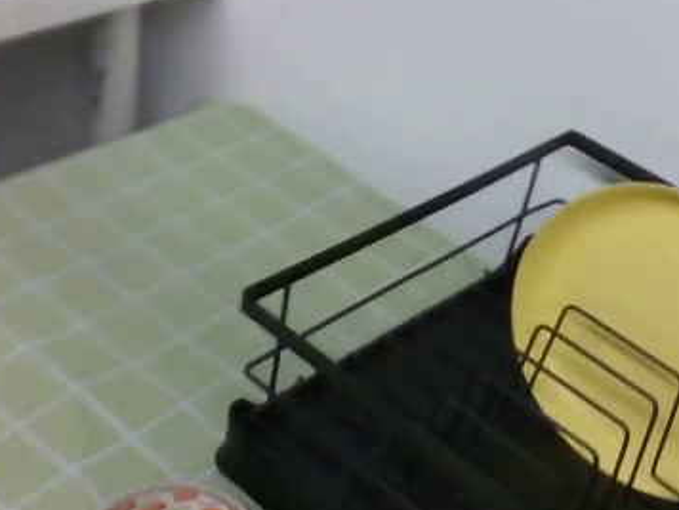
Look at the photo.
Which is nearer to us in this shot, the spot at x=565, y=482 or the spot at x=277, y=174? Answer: Closer: the spot at x=565, y=482
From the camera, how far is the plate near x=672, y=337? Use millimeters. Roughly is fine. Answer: I'd say 624 mm.
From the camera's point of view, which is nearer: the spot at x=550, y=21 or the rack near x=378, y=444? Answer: The rack near x=378, y=444 is nearer the lens.
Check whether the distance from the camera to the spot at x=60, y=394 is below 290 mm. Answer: Nope.
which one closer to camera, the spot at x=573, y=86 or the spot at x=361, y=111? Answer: The spot at x=573, y=86 is nearer.
